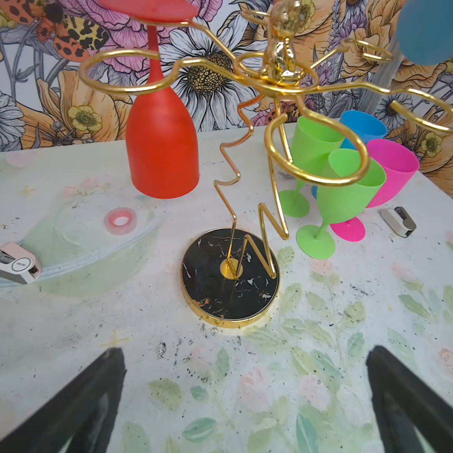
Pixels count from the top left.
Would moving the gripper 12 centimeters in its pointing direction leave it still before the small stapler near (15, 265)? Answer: Yes
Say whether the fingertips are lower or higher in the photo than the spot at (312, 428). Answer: Higher
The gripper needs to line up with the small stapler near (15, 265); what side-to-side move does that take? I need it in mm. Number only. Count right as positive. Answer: -305
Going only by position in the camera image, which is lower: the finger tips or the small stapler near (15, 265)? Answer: The finger tips
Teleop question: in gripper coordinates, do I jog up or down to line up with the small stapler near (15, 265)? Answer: down
